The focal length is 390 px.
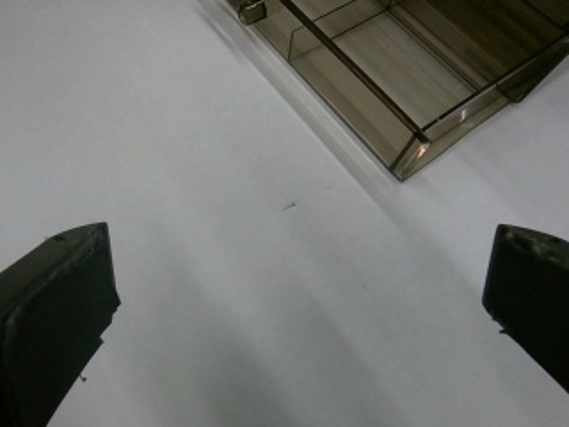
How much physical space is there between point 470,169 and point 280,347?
0.369ft

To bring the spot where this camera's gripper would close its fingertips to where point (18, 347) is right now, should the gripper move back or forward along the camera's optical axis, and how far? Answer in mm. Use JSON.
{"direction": "back", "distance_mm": 58}

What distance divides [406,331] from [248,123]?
106mm

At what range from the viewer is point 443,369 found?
0.14 metres

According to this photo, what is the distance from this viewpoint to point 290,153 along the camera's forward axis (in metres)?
0.17

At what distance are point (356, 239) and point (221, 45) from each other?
115 millimetres

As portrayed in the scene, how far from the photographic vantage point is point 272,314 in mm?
139

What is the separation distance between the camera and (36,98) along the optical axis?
0.16m

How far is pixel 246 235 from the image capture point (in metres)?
0.15

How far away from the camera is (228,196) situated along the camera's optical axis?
6.12 inches

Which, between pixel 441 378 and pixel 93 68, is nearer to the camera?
pixel 441 378

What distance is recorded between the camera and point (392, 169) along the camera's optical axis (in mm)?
167

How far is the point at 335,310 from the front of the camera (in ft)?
0.47

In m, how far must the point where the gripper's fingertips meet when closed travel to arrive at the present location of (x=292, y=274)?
0.04

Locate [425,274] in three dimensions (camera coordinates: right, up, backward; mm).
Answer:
(54, -24, -151)

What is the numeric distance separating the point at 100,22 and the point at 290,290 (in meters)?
0.16

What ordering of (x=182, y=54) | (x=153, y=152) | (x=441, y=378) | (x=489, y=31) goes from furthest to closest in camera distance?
(x=489, y=31) > (x=182, y=54) > (x=153, y=152) > (x=441, y=378)

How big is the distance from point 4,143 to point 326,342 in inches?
5.99

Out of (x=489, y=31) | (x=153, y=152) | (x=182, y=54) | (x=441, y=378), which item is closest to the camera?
(x=441, y=378)

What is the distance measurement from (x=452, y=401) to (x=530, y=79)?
0.14 metres

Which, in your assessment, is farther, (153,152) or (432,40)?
(432,40)

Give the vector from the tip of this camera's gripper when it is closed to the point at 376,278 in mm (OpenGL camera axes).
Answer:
(31, -16, -36)

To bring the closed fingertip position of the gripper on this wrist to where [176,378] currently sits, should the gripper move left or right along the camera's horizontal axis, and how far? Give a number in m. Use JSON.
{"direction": "left", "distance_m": 0.039}

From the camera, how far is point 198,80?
0.18 metres

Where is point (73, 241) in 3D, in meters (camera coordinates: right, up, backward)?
(-0.043, -0.006, -0.075)

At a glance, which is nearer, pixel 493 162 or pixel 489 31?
pixel 493 162

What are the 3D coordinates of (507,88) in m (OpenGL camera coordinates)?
(0.102, 0.058, -0.181)
